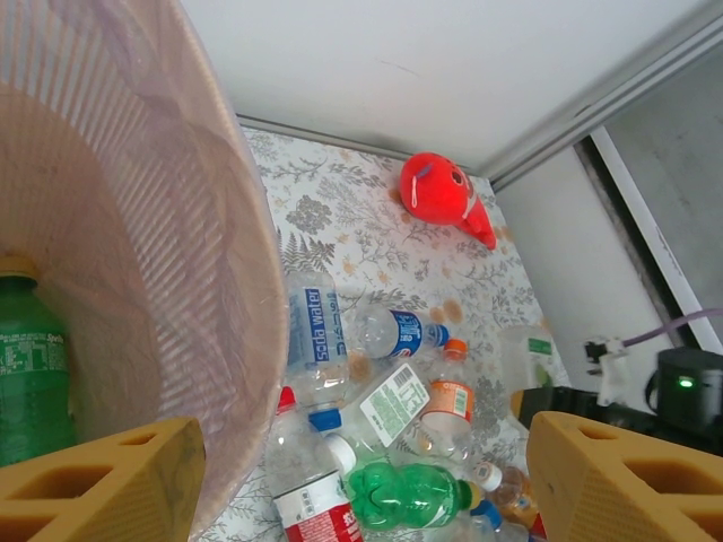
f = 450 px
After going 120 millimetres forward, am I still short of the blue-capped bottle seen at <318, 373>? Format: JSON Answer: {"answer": true}
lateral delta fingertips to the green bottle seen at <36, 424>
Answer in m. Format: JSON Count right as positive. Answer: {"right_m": -0.211}
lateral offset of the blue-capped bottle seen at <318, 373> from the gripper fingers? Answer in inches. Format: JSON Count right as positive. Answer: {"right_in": -1.7}
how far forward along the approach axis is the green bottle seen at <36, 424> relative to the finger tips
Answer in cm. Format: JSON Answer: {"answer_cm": 14.4}
